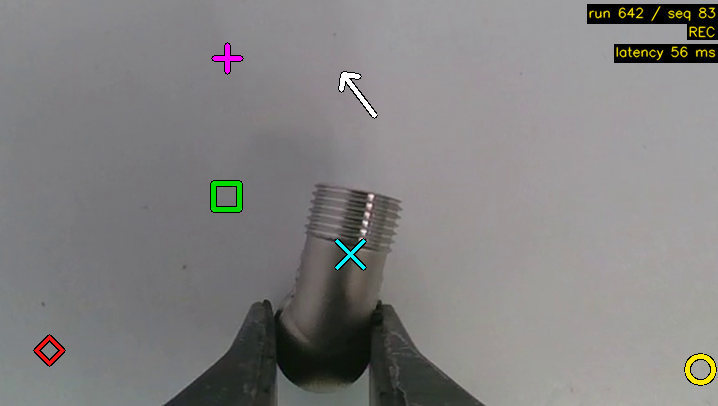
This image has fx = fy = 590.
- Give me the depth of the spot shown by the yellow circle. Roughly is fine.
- 6 inches
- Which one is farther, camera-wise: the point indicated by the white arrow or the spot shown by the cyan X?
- the point indicated by the white arrow
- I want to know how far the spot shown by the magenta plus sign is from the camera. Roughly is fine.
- 6 inches
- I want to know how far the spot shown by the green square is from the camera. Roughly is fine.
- 6 inches
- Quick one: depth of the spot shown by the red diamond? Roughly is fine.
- 6 inches
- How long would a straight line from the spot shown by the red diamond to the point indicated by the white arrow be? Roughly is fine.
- 4 inches
